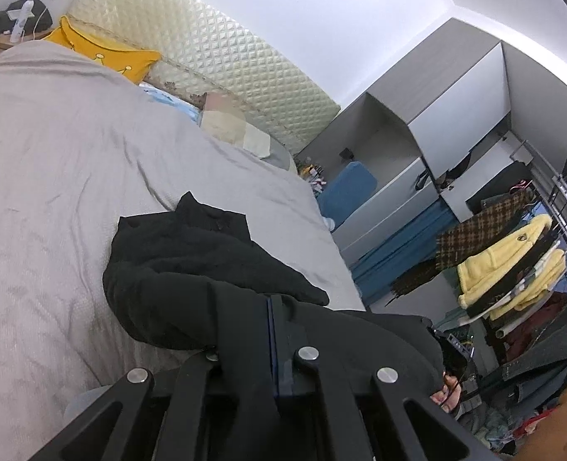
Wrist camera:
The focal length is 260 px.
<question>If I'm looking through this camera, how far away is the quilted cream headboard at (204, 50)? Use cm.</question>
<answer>approximately 104.7 centimetres</answer>
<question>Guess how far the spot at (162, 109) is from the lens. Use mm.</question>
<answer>approximately 855 millimetres</answer>
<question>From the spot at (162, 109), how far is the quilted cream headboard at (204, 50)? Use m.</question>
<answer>approximately 0.505 metres</answer>
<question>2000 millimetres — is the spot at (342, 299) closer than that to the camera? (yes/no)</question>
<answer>yes</answer>
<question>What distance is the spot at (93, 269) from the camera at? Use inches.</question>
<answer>approximately 14.8 inches</answer>
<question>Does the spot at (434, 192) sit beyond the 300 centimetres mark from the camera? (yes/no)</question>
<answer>no</answer>
